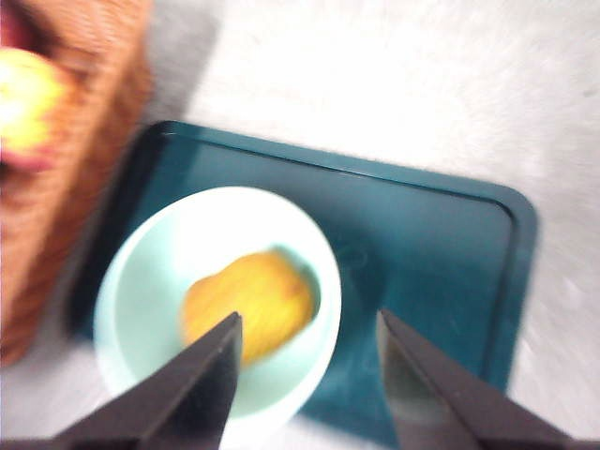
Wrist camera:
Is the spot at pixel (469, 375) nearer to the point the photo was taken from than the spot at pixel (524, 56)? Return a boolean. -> True
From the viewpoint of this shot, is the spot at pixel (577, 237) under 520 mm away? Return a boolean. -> True
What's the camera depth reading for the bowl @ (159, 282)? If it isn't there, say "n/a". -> Approx. 240 mm
